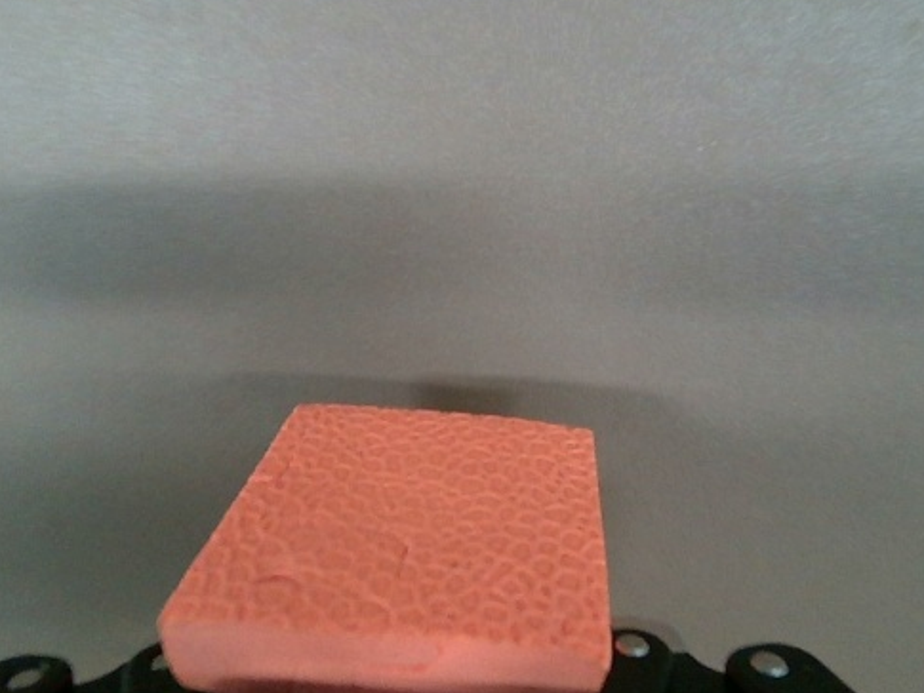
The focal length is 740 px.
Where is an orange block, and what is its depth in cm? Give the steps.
Location: (412, 553)
Endpoints: (202, 550), (604, 559)
Size in the image = √((604 − 202)² + (559 − 550)²) = 402 px
Physical size ≈ 6.2 cm
Depth = focal length × physical size / size in the image = 740 × 6.2 / 402 = 11.4 cm
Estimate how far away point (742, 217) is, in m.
0.174
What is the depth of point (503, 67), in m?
0.167
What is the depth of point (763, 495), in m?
0.189
